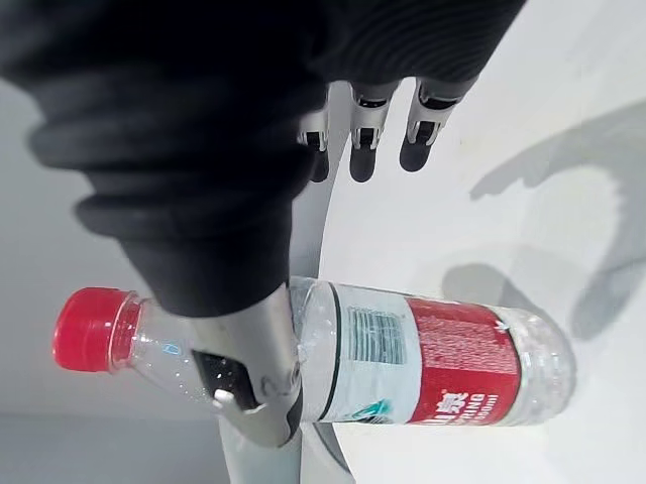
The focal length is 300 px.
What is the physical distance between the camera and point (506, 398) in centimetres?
12.7

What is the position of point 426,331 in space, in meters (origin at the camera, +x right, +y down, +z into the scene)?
(0.046, 0.032, 0.125)

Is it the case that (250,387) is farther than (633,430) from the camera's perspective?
No

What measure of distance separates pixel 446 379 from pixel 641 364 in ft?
0.226

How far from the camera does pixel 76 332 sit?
0.383 ft

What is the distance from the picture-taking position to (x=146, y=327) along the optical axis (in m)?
0.120

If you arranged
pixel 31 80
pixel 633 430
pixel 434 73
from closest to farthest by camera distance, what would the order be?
pixel 31 80 → pixel 434 73 → pixel 633 430

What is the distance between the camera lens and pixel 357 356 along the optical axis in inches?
4.45

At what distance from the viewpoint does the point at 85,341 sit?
0.390 ft

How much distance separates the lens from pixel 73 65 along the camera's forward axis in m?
0.040

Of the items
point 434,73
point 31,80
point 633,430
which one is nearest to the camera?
point 31,80

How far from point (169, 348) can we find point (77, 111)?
9.8 centimetres

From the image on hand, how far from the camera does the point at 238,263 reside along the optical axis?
0.054 metres

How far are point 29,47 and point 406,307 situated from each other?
129mm

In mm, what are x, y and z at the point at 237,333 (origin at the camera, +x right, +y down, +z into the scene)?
(-15, 16, 60)

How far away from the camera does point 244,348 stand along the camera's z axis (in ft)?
0.207

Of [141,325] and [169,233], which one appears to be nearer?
[169,233]

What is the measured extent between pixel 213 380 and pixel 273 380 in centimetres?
1.3

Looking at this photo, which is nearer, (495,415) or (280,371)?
(280,371)

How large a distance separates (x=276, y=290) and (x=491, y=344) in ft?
0.360

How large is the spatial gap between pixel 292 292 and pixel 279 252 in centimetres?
6.7

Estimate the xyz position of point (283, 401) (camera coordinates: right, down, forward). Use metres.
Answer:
(-0.008, 0.037, 0.075)

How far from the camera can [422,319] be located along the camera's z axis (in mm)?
127
